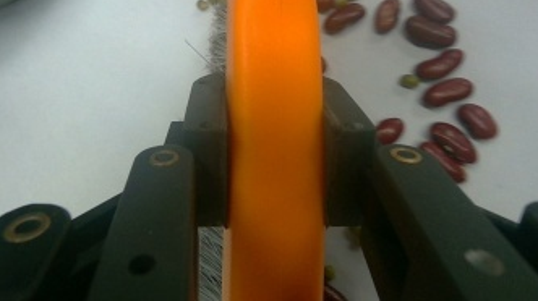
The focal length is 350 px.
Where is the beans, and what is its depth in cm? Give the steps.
Pixel: (438, 65)
Edges: (419, 76), (462, 55)
Apparent size = √((462 - 419)² + (76 - 55)²) = 48 px
True size ≈ 1.5 cm
Distance = focal length · true size / apparent size = 350 · 1.5 / 48 = 10.9 cm
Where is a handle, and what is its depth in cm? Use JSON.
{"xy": [273, 34], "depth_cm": 8.4}
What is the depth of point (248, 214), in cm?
8.0
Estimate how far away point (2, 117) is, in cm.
19.1
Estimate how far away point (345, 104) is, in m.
0.09
